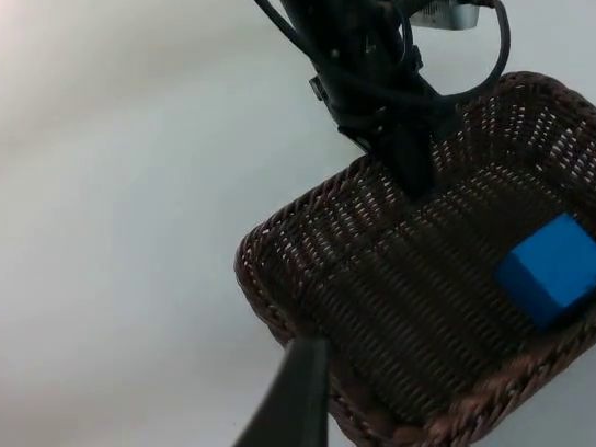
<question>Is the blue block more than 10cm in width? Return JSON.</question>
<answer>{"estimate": false}</answer>
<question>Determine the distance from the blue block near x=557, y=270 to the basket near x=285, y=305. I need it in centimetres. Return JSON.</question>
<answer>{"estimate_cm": 18.2}</answer>
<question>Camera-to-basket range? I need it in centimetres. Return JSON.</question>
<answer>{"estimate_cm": 44.5}</answer>
